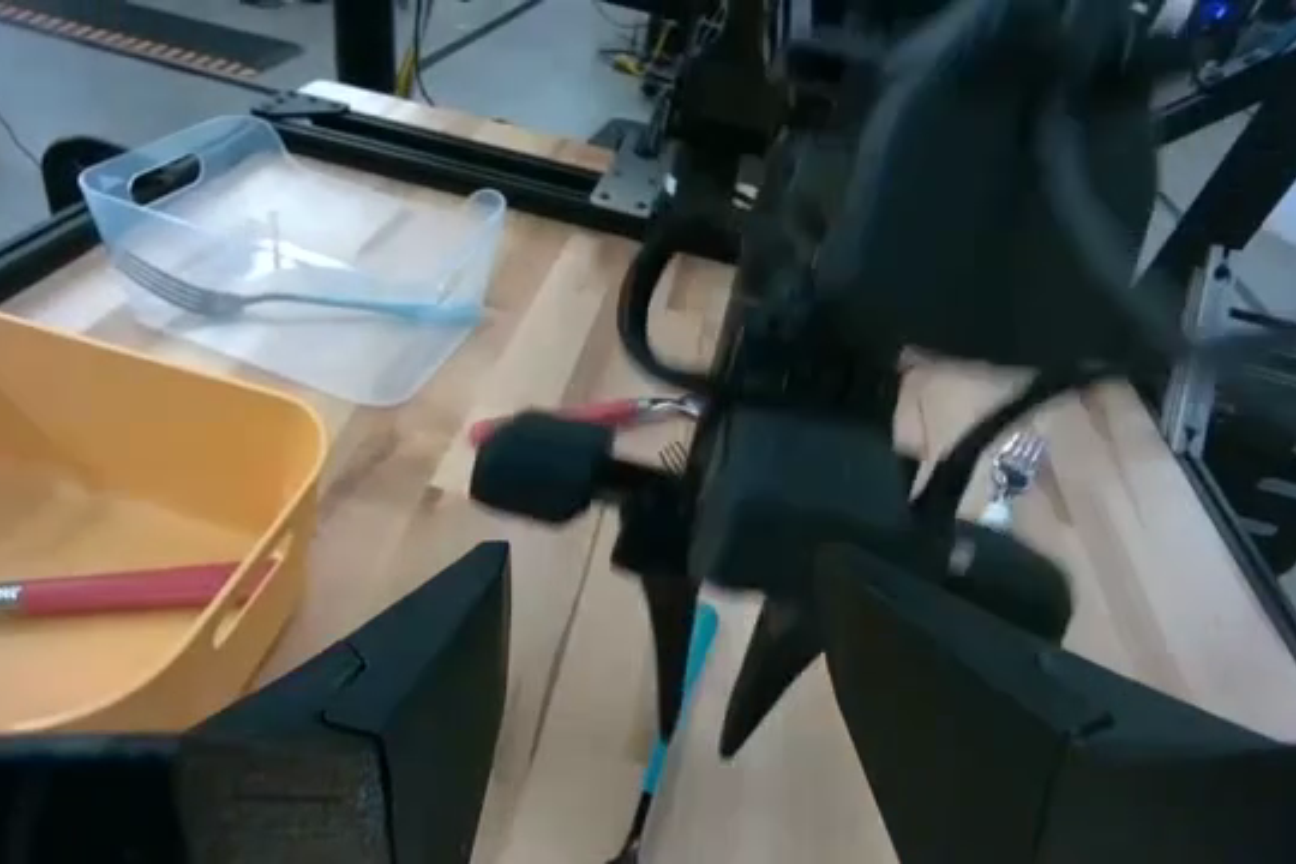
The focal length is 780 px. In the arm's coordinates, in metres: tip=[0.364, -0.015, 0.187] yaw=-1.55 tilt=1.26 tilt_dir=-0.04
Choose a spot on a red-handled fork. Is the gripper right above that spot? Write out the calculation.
Red-handled fork: pixel (42, 591)
Where the gripper would land: below the picture
Error right in the picture ≈ -0.190 m
Error up in the picture ≈ 0.117 m
Picture right, in the arm's axes = (cos(yaw), sin(yaw)) = (cos(-1.55), sin(-1.55)) = (0.021, -1.000)
Picture up, in the arm's axes = (-sin(yaw), cos(yaw)) = (1.000, 0.021)
Move = error right × picture right + error up × picture up = -0.190 × (0.021, -1.000) + 0.117 × (1.000, 0.021) = (0.113, 0.192) m
Target = tip + move = (0.364, -0.015) + (0.113, 0.192) = (0.477, 0.177) m
Distance to move = √(0.113² + 0.192²) = 0.223 m
Lined up (within 0.02 m)? 0.223 ≥ 0.02, so no
